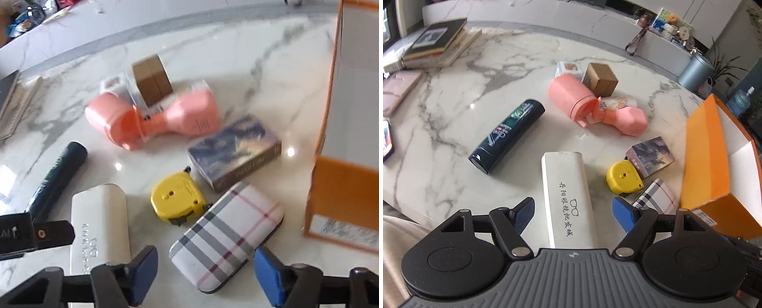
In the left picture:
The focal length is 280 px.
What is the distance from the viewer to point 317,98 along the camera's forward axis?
13.36 inches

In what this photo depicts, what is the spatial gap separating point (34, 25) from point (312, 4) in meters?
1.975

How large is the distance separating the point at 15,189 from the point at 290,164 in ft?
1.371

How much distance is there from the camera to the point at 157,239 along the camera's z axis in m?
0.273

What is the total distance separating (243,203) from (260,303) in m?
0.092

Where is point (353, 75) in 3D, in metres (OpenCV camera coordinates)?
(0.230, -0.120, 0.339)

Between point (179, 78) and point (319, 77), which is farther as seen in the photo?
point (179, 78)

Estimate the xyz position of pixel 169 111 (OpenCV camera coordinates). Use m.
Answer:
(-0.025, -0.052, 0.339)

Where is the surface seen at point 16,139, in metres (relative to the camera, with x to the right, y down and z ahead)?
(-0.360, -0.039, 0.502)

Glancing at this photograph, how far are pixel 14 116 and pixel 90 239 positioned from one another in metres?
0.459

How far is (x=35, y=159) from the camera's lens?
43.2 centimetres

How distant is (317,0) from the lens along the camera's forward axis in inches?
55.57

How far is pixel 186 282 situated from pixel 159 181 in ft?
0.354

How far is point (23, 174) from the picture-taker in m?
0.417

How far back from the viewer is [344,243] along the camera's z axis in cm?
20.9

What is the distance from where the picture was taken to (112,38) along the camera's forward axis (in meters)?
1.759

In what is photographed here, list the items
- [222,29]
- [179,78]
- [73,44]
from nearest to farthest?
[179,78], [222,29], [73,44]

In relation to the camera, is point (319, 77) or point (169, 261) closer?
point (169, 261)

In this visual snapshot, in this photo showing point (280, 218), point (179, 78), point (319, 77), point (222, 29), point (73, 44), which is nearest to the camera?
point (280, 218)

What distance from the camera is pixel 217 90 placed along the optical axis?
400 millimetres

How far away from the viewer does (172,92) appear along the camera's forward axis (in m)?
0.426

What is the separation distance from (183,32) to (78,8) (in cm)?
151.6

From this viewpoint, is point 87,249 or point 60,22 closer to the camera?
point 87,249
